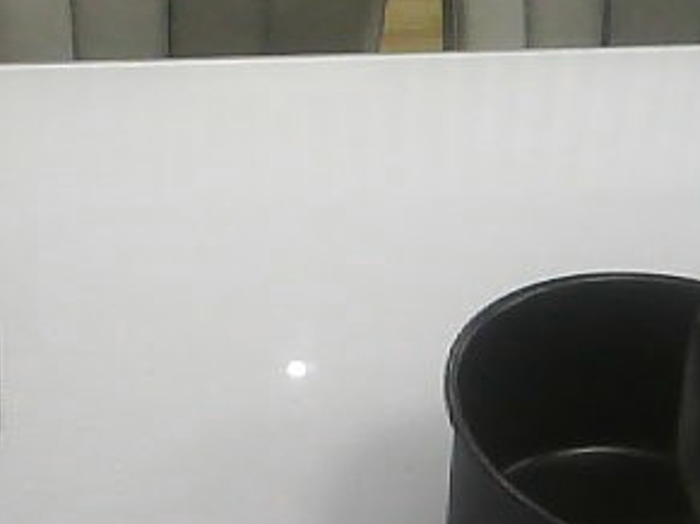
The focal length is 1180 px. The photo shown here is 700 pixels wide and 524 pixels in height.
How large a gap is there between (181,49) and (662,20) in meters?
0.606

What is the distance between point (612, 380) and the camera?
1.657ft

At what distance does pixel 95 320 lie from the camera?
61.0 cm

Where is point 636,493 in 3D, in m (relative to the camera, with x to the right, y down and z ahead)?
(0.118, 0.094, 0.508)

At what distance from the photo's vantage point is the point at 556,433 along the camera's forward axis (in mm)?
516

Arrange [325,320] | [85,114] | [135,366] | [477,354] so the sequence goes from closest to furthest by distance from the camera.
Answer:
[477,354] < [135,366] < [325,320] < [85,114]

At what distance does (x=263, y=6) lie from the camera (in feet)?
4.561

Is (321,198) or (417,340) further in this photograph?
(321,198)

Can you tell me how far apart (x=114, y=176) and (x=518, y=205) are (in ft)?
0.842

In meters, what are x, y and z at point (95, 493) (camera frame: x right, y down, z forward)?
(-0.104, 0.093, 0.501)

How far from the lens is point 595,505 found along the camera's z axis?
0.503 m

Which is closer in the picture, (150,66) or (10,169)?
(10,169)

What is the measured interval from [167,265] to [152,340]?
0.238 ft

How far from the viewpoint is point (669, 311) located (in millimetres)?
485

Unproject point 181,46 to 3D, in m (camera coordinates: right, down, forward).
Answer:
(-0.209, -0.265, 1.438)

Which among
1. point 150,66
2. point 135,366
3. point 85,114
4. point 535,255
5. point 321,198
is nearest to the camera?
point 135,366

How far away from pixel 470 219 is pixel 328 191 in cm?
9.2

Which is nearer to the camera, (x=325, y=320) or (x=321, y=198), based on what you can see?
(x=325, y=320)

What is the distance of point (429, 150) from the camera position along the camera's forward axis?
2.636 ft

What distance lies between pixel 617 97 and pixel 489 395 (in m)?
0.484

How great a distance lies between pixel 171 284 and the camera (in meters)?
0.643

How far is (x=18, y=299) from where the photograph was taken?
2.053 ft

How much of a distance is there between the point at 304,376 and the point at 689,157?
372 mm
